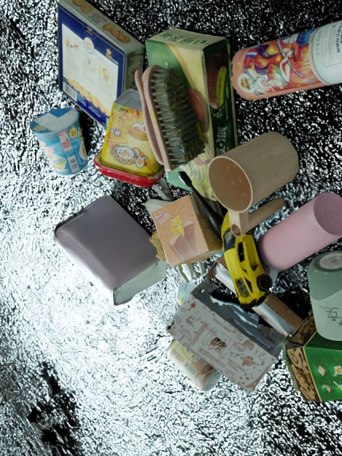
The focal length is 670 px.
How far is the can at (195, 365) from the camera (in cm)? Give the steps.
Endpoints: (167, 349), (215, 385)
True span ≈ 12.4 cm
Span in the image = sqrt((215 - 167)^2 + (385 - 349)^2) = 60 px
Distance from the camera = focal length * true span / span in the image = 670 * 12.4 / 60 = 138.5 cm
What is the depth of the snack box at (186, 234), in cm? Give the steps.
Endpoints: (176, 199), (199, 261)
True span ≈ 10.5 cm
Span in the image = sqrt((199 - 176)^2 + (261 - 199)^2) = 66 px
Distance from the camera = focal length * true span / span in the image = 670 * 10.5 / 66 = 106.6 cm
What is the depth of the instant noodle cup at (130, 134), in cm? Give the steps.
Endpoints: (119, 96), (148, 187)
True span ≈ 15.7 cm
Span in the image = sqrt((148 - 119)^2 + (187 - 96)^2) = 96 px
Distance from the camera = focal length * true span / span in the image = 670 * 15.7 / 96 = 109.6 cm
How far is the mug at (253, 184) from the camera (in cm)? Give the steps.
Endpoints: (213, 195), (297, 153)
True span ≈ 13.2 cm
Span in the image = sqrt((297 - 213)^2 + (195 - 153)^2) = 94 px
Distance from the camera = focal length * true span / span in the image = 670 * 13.2 / 94 = 94.1 cm
